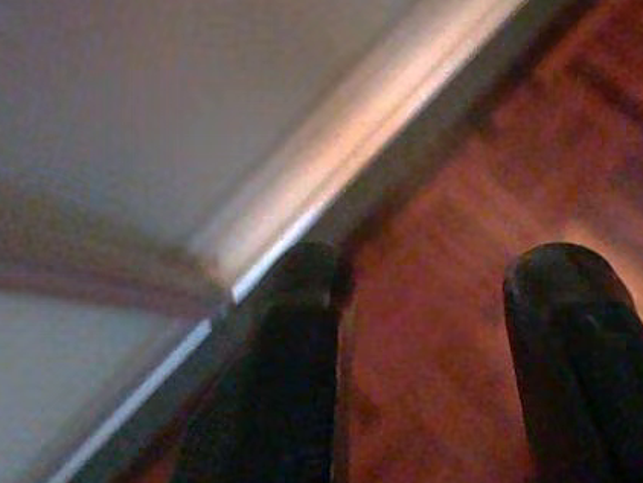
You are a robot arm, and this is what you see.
- What is the distance between the camera and the spot at (6, 275)? A rough figure will do.
- About 17 inches
- Could you work out the distance between the spot at (6, 275) and the spot at (438, 305)? A rough figure will do.
- About 16 inches
- Find the distance between the spot at (290, 148) and the spot at (480, 183). A rough figure will do.
- About 8 inches
- How much distance separates the camera from the spot at (235, 191)? A rough figure will do.
- About 24 inches
